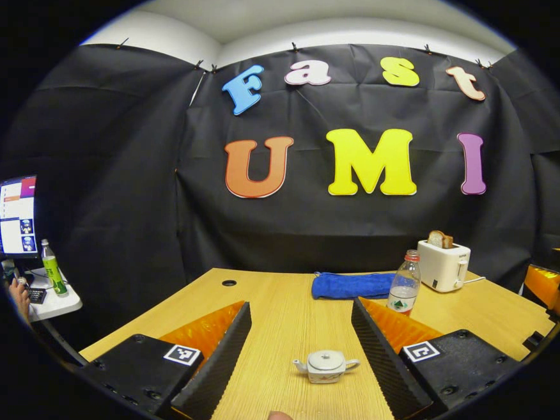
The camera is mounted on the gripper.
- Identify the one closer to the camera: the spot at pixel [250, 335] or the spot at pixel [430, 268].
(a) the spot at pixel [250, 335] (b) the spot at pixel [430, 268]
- (a)
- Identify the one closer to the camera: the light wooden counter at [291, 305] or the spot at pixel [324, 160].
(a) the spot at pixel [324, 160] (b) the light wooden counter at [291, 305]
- (b)
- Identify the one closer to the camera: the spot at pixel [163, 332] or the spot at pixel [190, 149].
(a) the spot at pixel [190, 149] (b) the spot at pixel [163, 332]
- (b)
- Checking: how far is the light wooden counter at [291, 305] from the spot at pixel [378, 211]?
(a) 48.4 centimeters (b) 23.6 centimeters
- (a)
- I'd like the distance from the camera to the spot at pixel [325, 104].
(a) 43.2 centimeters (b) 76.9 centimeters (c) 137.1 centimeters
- (b)
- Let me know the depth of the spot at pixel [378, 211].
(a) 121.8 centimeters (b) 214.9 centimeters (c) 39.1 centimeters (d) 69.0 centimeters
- (d)
